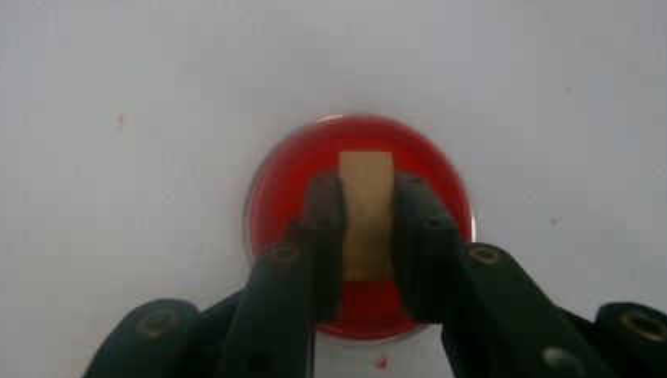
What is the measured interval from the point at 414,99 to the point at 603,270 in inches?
4.01

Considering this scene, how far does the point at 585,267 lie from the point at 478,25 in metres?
0.112

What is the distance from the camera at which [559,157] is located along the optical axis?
14.7 centimetres

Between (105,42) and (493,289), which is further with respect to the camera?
(105,42)

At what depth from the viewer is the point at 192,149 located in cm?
13.3

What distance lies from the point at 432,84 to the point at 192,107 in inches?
3.85

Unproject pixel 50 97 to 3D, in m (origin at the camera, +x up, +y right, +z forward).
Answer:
(0.035, -0.107, 0.132)

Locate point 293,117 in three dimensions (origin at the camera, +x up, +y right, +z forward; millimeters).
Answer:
(28, -16, 139)

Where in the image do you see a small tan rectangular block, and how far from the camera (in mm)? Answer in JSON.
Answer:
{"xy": [367, 210], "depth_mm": 94}

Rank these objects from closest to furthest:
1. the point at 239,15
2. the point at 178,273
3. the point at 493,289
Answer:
the point at 493,289 < the point at 178,273 < the point at 239,15

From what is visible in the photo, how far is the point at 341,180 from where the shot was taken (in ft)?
0.315

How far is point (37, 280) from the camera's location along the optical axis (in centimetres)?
11.8

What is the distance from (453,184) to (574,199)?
6.1 cm

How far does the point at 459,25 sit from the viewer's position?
157mm

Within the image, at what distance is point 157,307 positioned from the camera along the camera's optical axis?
6.4 centimetres

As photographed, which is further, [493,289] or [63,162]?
[63,162]

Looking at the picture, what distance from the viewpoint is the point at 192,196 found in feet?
0.422

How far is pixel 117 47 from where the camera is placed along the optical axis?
0.456 feet
